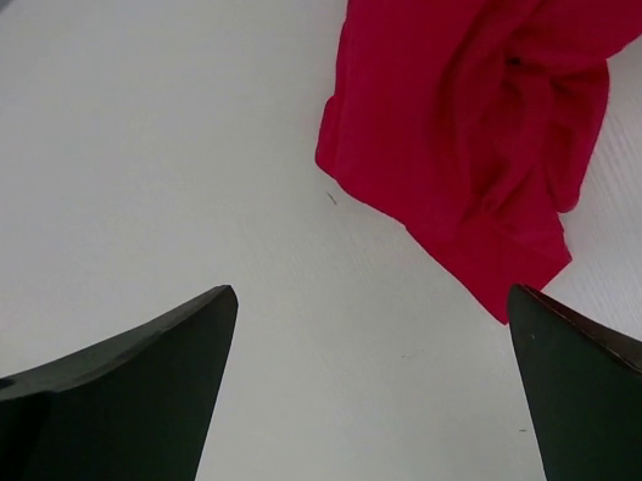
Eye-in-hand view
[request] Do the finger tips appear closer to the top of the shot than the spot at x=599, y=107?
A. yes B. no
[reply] B
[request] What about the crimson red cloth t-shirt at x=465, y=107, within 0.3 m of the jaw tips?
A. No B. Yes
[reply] B
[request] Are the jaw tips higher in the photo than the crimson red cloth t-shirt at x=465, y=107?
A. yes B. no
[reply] B
